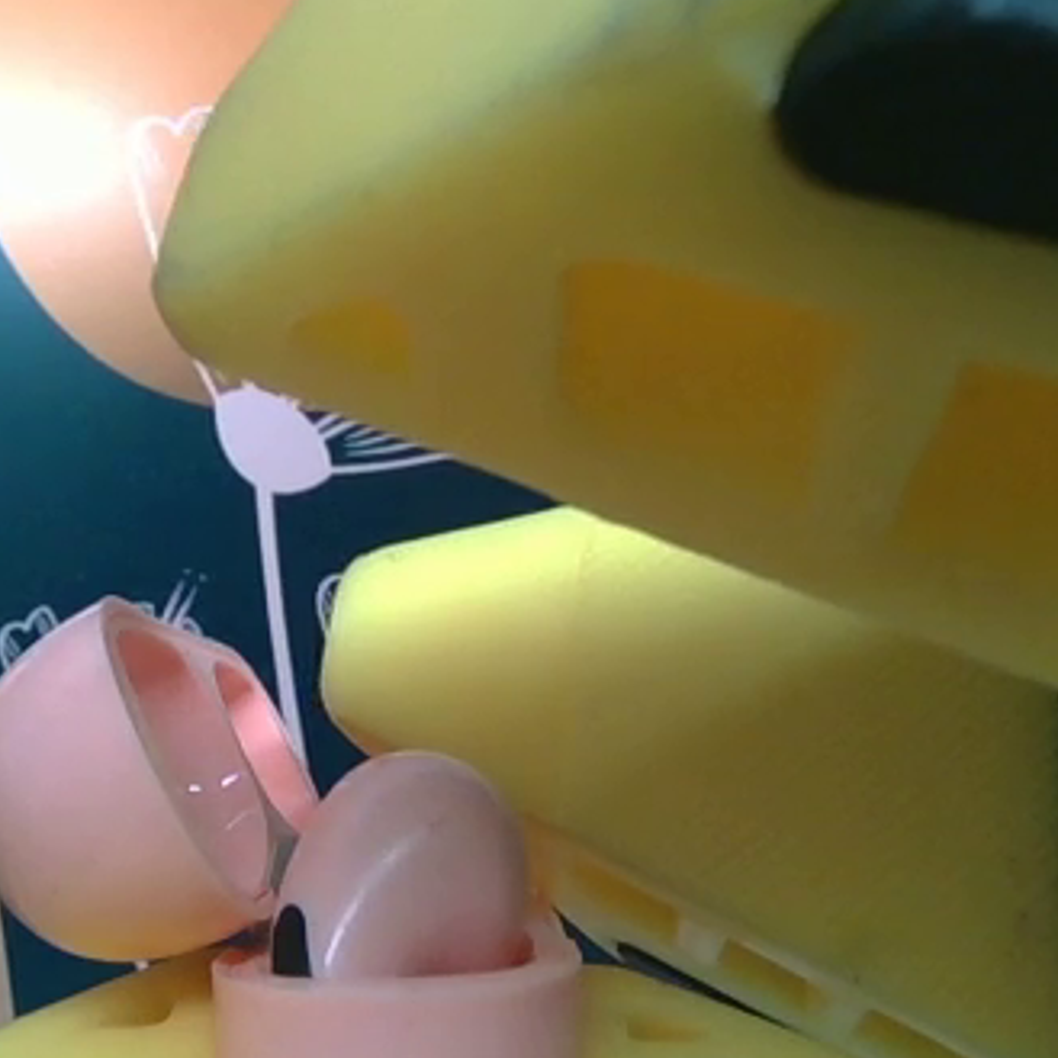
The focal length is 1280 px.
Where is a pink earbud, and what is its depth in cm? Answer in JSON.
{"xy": [406, 882], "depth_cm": 7.1}
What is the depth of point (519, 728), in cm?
9.2
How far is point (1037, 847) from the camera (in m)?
0.081
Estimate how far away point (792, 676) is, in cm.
8.6
